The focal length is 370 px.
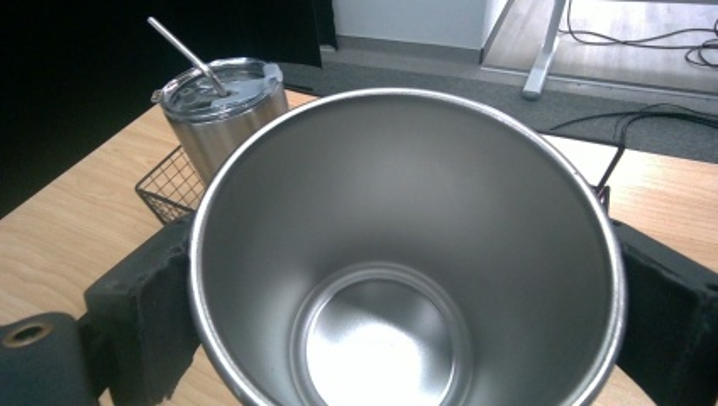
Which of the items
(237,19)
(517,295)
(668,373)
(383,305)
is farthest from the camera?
(237,19)

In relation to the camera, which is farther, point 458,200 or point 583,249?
point 458,200

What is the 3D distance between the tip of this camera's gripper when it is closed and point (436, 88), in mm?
1647

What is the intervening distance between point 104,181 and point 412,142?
1.692 feet

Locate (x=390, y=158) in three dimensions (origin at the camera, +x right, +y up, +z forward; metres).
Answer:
(0.008, 0.012, 0.096)

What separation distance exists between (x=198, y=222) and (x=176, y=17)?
140.9cm

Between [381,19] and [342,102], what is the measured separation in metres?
1.956

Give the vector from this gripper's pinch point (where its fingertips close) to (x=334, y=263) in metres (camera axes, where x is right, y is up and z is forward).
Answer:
(-0.016, -0.011, -0.003)

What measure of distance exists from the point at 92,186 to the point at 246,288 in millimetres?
505

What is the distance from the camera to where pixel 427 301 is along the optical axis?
110mm

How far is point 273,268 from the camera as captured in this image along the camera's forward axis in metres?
0.093

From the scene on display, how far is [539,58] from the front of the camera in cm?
161.7

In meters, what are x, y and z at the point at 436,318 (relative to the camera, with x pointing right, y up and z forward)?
(0.022, -0.034, 0.106)

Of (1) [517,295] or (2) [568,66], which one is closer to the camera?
(1) [517,295]

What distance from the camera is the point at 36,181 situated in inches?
36.38

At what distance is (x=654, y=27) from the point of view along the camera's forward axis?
1.754m

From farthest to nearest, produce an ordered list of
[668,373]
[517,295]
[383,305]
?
[383,305] > [517,295] > [668,373]

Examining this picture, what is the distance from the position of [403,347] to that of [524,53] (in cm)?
197.2

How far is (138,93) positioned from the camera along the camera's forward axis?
1.131 metres

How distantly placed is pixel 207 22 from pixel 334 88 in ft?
2.007

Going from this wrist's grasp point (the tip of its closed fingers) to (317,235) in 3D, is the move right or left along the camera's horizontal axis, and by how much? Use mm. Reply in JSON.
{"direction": "left", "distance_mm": 20}

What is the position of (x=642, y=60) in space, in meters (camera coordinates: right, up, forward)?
(1.245, 0.625, 1.600)

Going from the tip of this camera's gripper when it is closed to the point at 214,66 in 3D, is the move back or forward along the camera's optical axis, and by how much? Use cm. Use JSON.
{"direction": "forward", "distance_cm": 17.0}

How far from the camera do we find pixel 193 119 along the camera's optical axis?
9.56 inches

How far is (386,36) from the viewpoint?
1.873m

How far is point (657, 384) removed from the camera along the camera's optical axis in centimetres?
6.6
